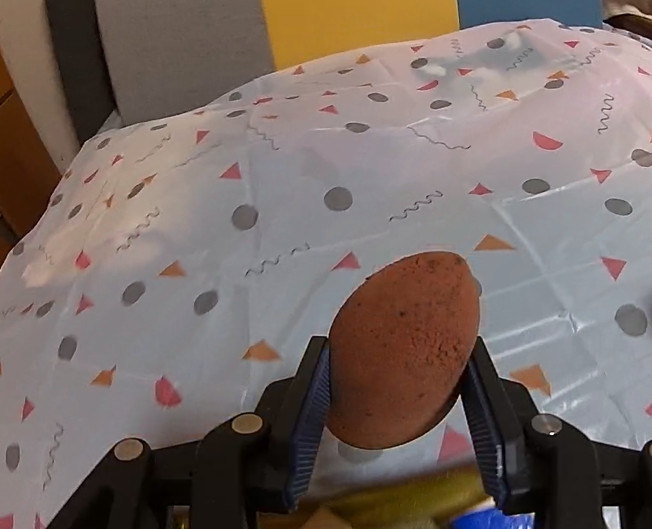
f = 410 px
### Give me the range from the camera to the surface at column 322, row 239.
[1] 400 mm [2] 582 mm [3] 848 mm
[1]

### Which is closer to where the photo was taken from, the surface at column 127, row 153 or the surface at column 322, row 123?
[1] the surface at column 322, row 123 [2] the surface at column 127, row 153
[1]

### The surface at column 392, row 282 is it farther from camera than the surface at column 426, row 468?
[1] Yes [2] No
[2]

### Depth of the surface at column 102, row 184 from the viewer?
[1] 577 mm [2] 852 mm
[1]

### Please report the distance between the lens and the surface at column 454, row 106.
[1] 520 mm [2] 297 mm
[1]

